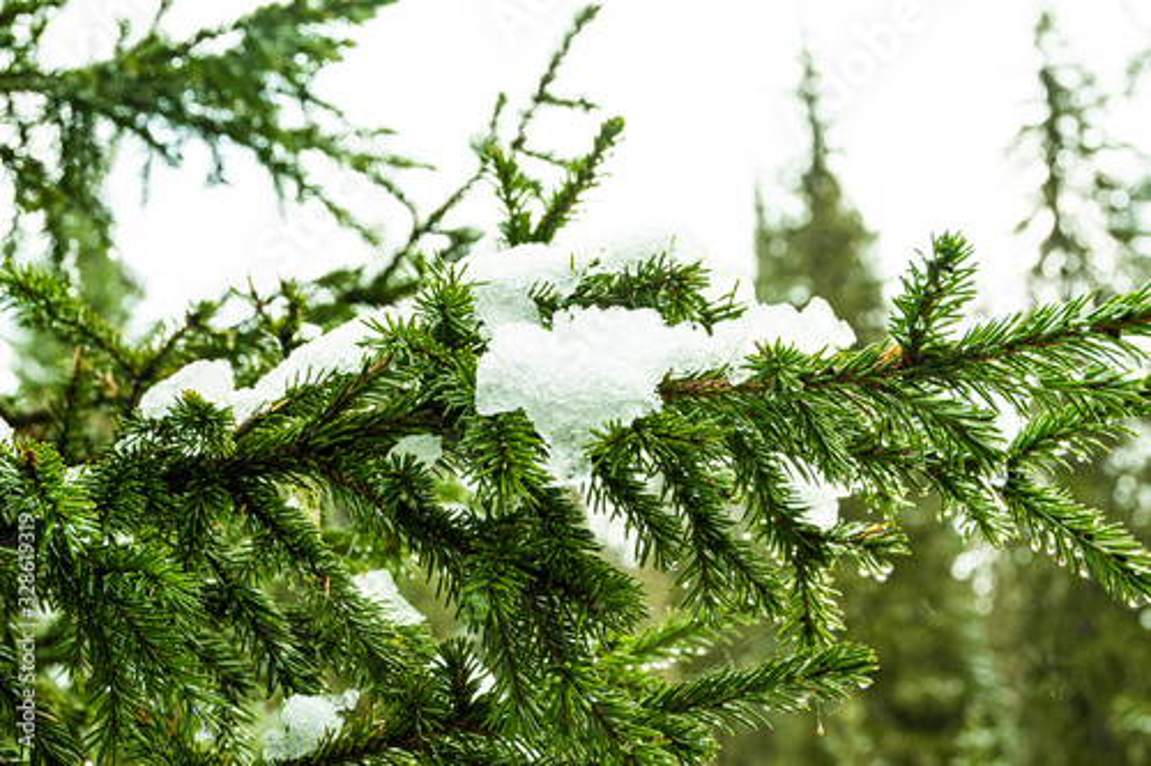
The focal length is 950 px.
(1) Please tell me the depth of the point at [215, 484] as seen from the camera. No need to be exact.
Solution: Approx. 0.52m.
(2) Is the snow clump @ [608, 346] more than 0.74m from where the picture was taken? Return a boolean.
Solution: False
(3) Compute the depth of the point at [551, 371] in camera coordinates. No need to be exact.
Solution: Approx. 0.50m.
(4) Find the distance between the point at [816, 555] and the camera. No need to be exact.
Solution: Approx. 0.52m.
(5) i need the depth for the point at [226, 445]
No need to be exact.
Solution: Approx. 0.52m.
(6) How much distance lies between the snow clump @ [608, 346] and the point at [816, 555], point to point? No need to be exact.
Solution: Approx. 0.16m.
